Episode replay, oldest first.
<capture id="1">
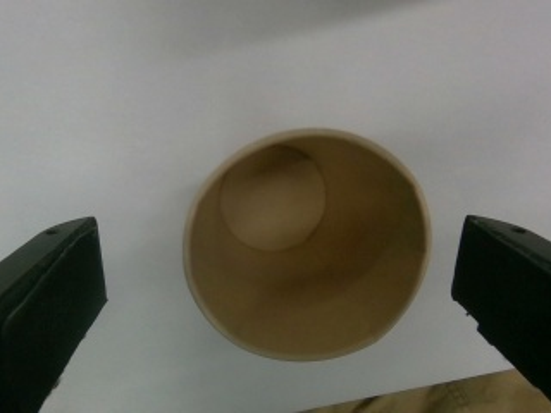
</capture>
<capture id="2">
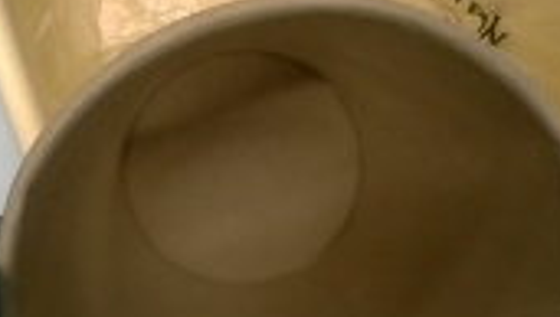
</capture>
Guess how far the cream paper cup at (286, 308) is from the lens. Roughly 15.2cm from the viewpoint.
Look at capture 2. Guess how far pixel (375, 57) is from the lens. The depth is 10.1cm.
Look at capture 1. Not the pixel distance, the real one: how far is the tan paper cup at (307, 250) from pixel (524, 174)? 12.1cm
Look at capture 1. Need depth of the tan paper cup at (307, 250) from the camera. 18.2cm, roughly.
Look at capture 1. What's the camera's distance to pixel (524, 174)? The camera is 20.5cm from pixel (524, 174).
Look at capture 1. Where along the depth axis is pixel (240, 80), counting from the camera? I'd say 17.1cm.
